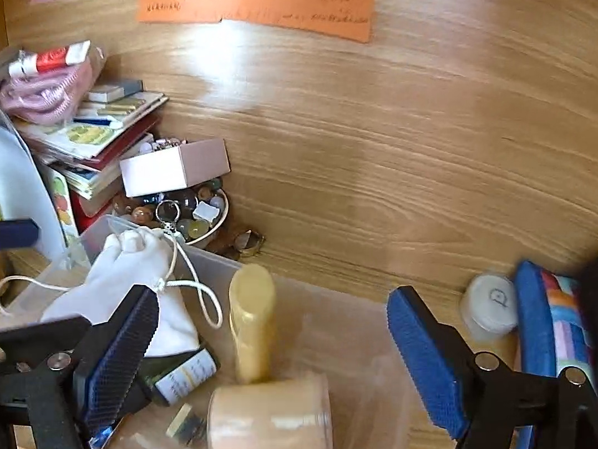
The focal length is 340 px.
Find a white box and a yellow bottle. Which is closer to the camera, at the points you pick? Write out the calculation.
White box: at (174, 167), depth ≈ 25.9 cm
Yellow bottle: at (252, 323), depth ≈ 16.3 cm
Depths: 16.3 < 25.9
Closer to the camera: yellow bottle
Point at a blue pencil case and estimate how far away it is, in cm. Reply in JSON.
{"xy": [548, 334], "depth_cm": 18.5}
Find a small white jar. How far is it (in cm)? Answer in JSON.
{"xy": [490, 303], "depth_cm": 25.6}
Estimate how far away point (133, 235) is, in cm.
21.6
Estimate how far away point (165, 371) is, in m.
0.191
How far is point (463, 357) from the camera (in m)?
0.072
